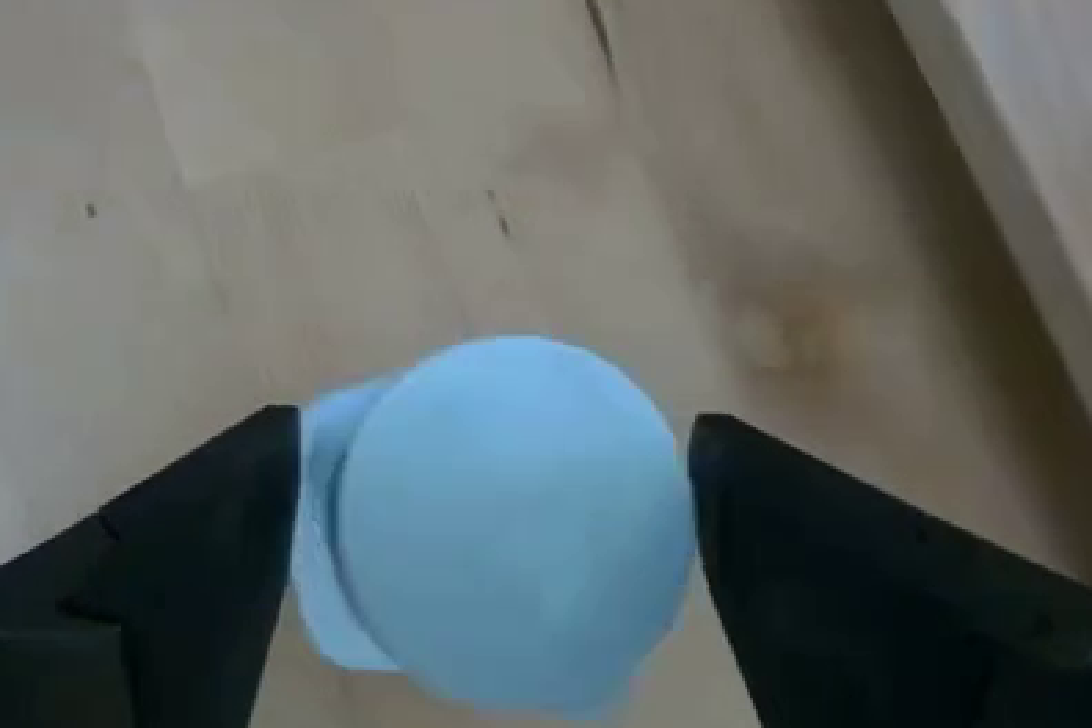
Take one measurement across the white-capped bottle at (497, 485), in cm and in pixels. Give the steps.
Actual span ≈ 3.8 cm
Endpoints: (484, 707), (506, 338)
Span in pixels = sqrt((506 - 484)^2 + (707 - 338)^2) = 370 px
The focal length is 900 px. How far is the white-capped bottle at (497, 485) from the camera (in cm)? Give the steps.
Distance from the camera = focal length * actual span / span in pixels = 900 * 3.8 / 370 = 9.2 cm
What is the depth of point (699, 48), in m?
0.206
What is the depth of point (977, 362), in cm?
19.7
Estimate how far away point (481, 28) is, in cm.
20.1
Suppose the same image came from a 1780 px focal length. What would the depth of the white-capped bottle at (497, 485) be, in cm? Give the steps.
Distance from the camera = focal length * actual span / span in pixels = 1780 * 3.8 / 370 = 18.3 cm
